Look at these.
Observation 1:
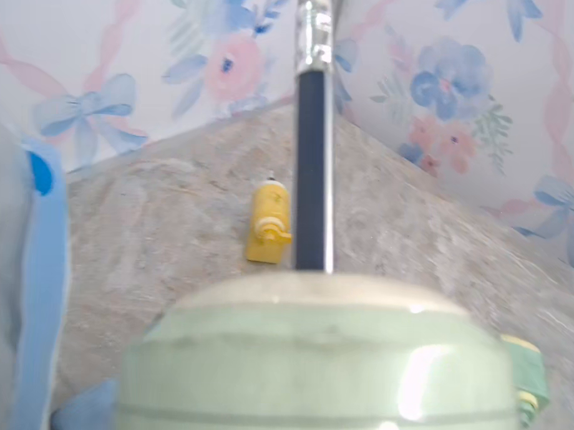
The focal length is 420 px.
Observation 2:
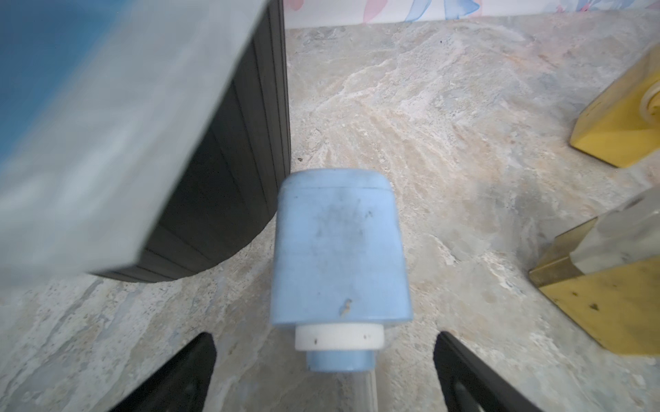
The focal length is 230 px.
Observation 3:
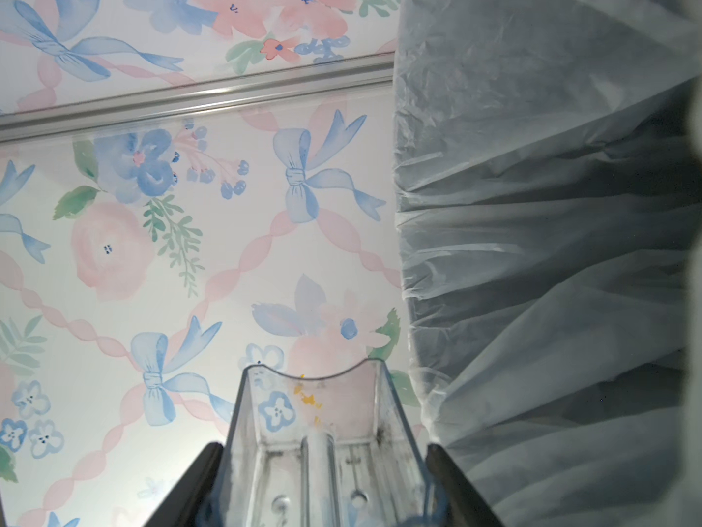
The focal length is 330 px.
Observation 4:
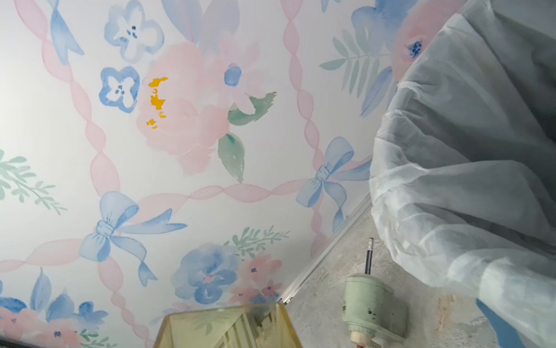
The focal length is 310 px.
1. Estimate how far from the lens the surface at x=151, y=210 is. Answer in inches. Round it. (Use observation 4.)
20
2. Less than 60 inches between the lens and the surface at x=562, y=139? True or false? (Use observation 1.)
True.
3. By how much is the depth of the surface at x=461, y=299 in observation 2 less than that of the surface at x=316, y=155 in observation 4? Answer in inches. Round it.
18
